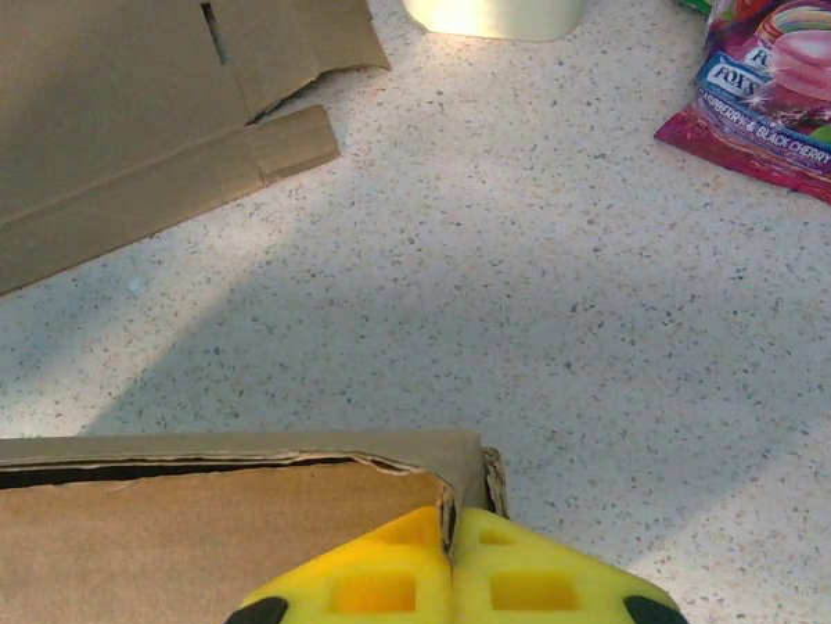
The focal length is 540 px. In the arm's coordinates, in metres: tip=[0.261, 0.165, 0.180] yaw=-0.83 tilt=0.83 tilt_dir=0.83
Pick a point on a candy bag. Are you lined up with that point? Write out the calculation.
Candy bag: pixel (785, 111)
Where the gripper would land if it went straight down: (489, 545)
Error right in the picture ~ 0.157 m
Error up in the picture ~ 0.202 m
Picture right, in the arm's axes = (cos(yaw), sin(yaw)) = (cos(-0.83), sin(-0.83)) = (0.675, -0.738)
Picture up, in the arm's axes = (-sin(yaw), cos(yaw)) = (0.738, 0.675)
Move = error right * picture right + error up * picture up = 0.157 * (0.675, -0.738) + 0.202 * (0.738, 0.675) = (0.255, 0.020) m
New position = tip + move = (0.261, 0.165) + (0.255, 0.020) = (0.516, 0.185) m
Distance to move = sqrt(0.255**2 + 0.020**2) = 0.256 m
Lined up (within 0.02 m)? 0.256 >= 0.02, so no
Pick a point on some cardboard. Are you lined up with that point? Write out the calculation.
Cardboard: pixel (133, 103)
Where the gripper would land if it went straight down: (489, 545)
Error right in the picture ~ -0.222 m
Error up in the picture ~ 0.271 m
Picture right, in the arm's axes = (cos(yaw), sin(yaw)) = (cos(-0.83), sin(-0.83)) = (0.675, -0.738)
Picture up, in the arm's axes = (-sin(yaw), cos(yaw)) = (0.738, 0.675)
Move = error right * picture right + error up * picture up = -0.222 * (0.675, -0.738) + 0.271 * (0.738, 0.675) = (0.050, 0.347) m
New position = tip + move = (0.261, 0.165) + (0.050, 0.347) = (0.311, 0.512) m
Distance to move = sqrt(0.050**2 + 0.347**2) = 0.351 m
Lined up (within 0.02 m)? 0.351 >= 0.02, so no
